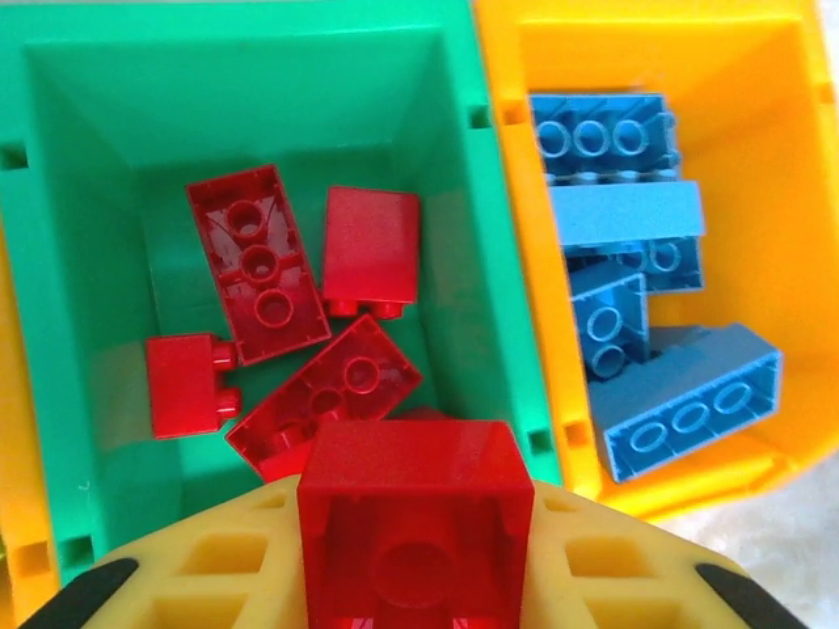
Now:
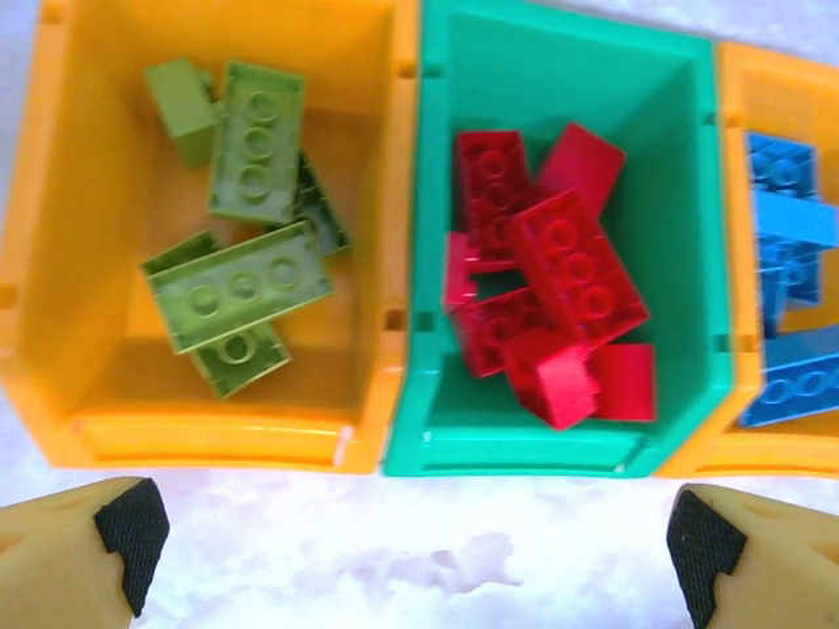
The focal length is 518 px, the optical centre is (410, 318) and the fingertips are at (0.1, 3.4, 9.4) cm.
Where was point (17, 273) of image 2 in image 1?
out of view
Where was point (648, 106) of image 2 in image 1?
[417, 98]
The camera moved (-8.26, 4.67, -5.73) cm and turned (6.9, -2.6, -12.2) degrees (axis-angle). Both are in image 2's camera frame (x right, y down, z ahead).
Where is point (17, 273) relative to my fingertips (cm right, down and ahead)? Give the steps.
Same point in image 1: out of view, so can't triangulate
Depth ~ 14.8 cm
Right of the camera ~ -11.4 cm
Down from the camera ~ -1.3 cm
Offset = (right, down, depth) - fingertips = (-11.4, -1.3, 14.8) - (0.1, 3.4, 9.4) = (-11.5, -4.7, 5.4) cm
Is that point where the fingertips would close? no
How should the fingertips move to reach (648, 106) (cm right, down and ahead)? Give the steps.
Same point in image 1: (417, 98)
Lens distortion: small
Without the rotation = (417, 98) rotated by (-6.9, 2.6, 12.2) degrees = (478, 176)
Shift in x = 478 - 648 = -170 px
Pixels from centre = 478 - 410 = 68 px
Depth = (focal length * move right - pixels from centre * move ahead) / shift = (518 * (-8.26) - 68 * (-5.73)) / (-170) = (-4278.68 - (-389.64)) / (-170) = -3889.04 / (-170) = 22.9 cm
Right of the camera = (x - centre x) * depth / focal length = (648 - 410) * 22.9 / 518 = 10.5 cm
Down from the camera = (y - centre y) * depth / focal length = (106 - 318) * 22.9 / 518 = -9.4 cm
Offset = (right, down, depth) - fingertips = (10.5, -9.4, 22.9) - (0.1, 3.4, 9.4) = (10.4, -12.8, 13.5) cm
Is that point where the fingertips would close? no
